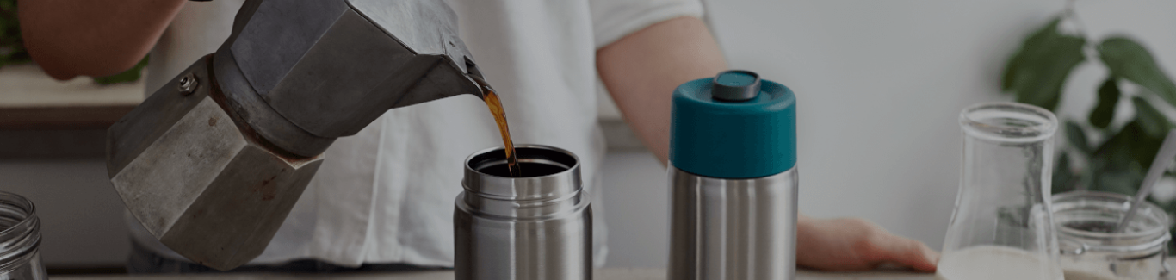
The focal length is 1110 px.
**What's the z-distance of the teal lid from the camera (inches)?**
approx. 25.9 in

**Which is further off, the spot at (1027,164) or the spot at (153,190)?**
the spot at (1027,164)

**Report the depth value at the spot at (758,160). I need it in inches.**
approx. 26.2 in

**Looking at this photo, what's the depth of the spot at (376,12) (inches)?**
approx. 22.8 in

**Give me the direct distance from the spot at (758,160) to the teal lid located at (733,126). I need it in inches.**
approx. 1.1 in

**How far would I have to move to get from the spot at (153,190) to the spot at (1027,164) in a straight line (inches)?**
approx. 21.8 in

